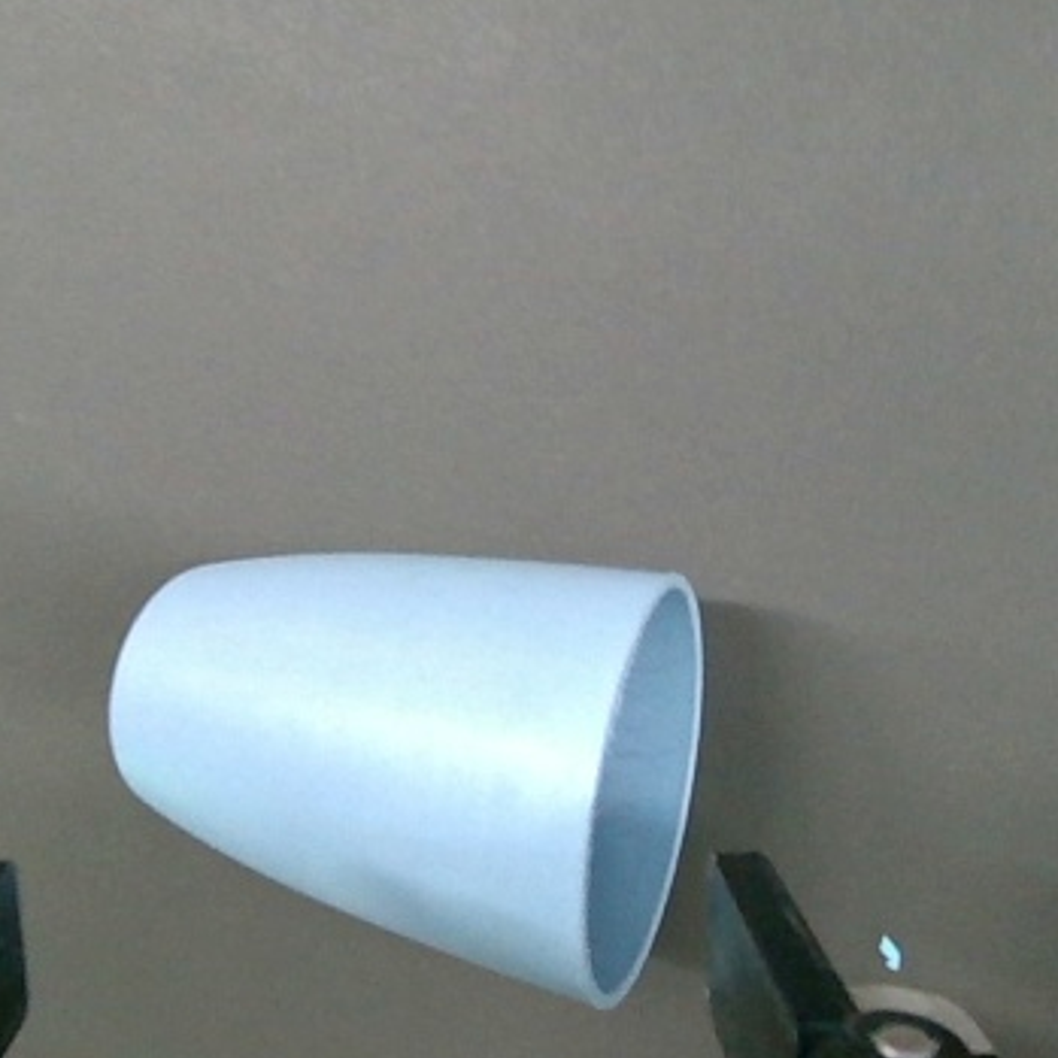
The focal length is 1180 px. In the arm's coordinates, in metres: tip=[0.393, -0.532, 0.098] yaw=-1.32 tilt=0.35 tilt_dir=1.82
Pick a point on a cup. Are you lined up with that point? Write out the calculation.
Cup: at (407, 765)
Going straight down, the gripper lands at: (442, 852)
Error right in the image ≈ -0.006 m
Error up in the image ≈ 0.014 m
Image right, in the arm's axes = (cos(yaw), sin(yaw)) = (cos(-1.32), sin(-1.32)) = (0.248, -0.969)
Image up, in the arm's axes = (-sin(yaw), cos(yaw)) = (0.969, 0.248)
Move = error right · image right + error up · image up = -0.006 · (0.248, -0.969) + 0.014 · (0.969, 0.248) = (0.012, 0.009) m
Target = tip + move = (0.393, -0.532) + (0.012, 0.009) = (0.405, -0.523) m
Length of the move = √(0.012² + 0.009²) = 0.015 m
Lined up (within 0.02 m)? 0.015 < 0.02, so yes
